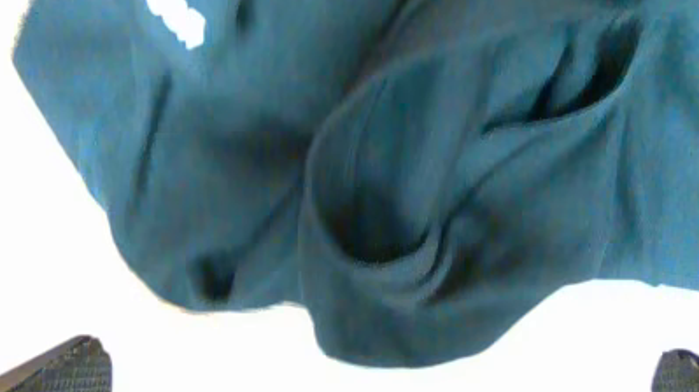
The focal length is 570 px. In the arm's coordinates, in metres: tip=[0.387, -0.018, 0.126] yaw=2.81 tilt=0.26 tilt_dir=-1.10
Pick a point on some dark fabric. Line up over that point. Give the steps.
Dark fabric: at (563, 70)
Where the gripper would land: (438, 186)
Error right in the image ≈ 0.039 m
Error up in the image ≈ 0.039 m
Image right, in the arm's axes = (cos(yaw), sin(yaw)) = (cos(2.81), sin(2.81)) = (-0.946, 0.326)
Image up, in the arm's axes = (-sin(yaw), cos(yaw)) = (-0.326, -0.946)
Move = error right × image right + error up × image up = 0.039 × (-0.946, 0.326) + 0.039 × (-0.326, -0.946) = (-0.050, -0.024) m
Target = tip + move = (0.387, -0.018) + (-0.050, -0.024) = (0.337, -0.042) m
Length of the move = √((-0.050)² + (-0.024)²) = 0.055 m
Lined up already (within 0.02 m)? 0.055 ≥ 0.02, so no
